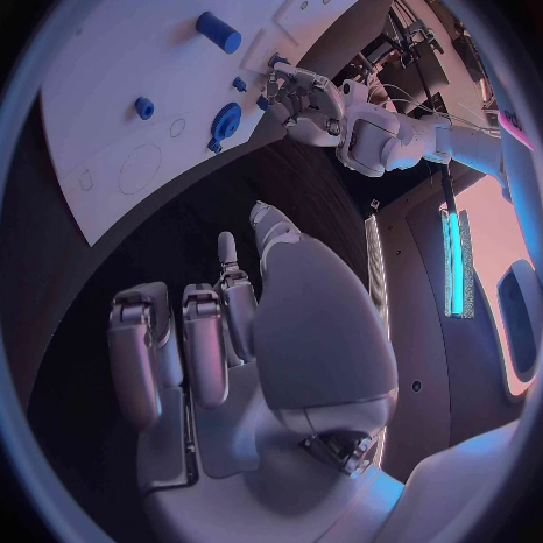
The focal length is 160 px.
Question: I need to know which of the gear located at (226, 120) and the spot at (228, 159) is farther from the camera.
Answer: The spot at (228, 159)

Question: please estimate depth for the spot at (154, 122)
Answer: 110 millimeters

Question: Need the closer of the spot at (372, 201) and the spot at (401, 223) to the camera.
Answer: The spot at (401, 223)

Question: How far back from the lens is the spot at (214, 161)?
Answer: 361 millimeters

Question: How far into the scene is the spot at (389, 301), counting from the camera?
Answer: 1462 millimeters

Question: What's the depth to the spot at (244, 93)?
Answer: 197 millimeters

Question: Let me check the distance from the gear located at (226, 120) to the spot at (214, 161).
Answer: 177 millimeters

